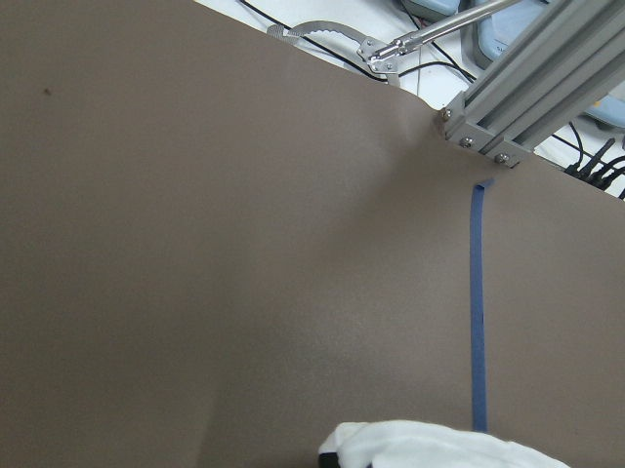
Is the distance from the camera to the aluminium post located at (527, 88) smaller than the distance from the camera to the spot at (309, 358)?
no

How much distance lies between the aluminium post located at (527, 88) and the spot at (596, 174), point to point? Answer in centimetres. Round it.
around 29 centimetres

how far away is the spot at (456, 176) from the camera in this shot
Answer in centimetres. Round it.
around 34 centimetres

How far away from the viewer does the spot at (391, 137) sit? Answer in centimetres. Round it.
around 33 centimetres

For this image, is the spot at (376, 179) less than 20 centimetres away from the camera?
no

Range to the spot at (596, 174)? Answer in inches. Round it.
around 20 inches

